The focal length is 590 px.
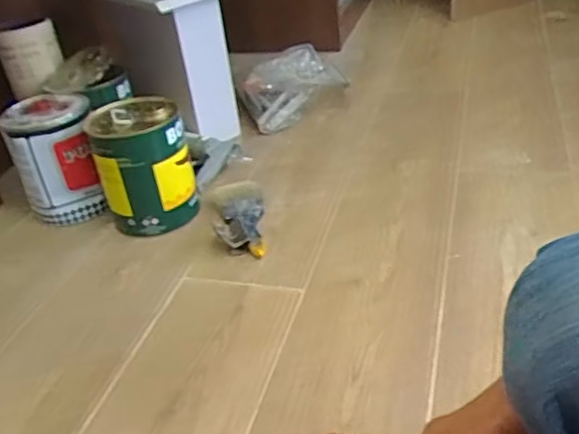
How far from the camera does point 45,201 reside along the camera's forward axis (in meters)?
1.124

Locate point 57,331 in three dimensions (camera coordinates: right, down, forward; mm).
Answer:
(-356, 176, 908)

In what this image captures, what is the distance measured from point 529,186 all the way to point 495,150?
136 mm

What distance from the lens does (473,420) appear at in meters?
0.353

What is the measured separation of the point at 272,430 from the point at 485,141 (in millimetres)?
788

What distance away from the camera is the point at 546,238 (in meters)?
0.959

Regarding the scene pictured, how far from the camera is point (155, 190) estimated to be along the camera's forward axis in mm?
1037

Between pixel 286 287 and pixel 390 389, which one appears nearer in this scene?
pixel 390 389

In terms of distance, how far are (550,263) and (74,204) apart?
3.358 feet

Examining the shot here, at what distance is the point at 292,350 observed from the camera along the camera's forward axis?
79.7 centimetres

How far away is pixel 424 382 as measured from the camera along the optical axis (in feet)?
2.356

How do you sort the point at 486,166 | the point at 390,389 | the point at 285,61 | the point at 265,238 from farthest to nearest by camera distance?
the point at 285,61 → the point at 486,166 → the point at 265,238 → the point at 390,389

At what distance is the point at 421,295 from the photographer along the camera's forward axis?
2.816ft

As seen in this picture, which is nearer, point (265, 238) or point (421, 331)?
point (421, 331)

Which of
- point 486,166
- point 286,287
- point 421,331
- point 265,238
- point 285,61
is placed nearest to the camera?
point 421,331

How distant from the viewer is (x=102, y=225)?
112.1 cm

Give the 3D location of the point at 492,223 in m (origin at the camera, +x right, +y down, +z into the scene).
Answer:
(0.336, 0.012, 0.980)

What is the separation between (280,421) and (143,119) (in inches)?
22.21

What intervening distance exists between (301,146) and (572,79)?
727mm

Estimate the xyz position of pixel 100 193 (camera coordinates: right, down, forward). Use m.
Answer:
(-0.365, -0.046, 1.141)

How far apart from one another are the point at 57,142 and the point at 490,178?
79.5 cm

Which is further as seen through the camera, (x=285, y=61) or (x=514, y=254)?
(x=285, y=61)

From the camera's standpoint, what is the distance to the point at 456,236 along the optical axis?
0.959 m
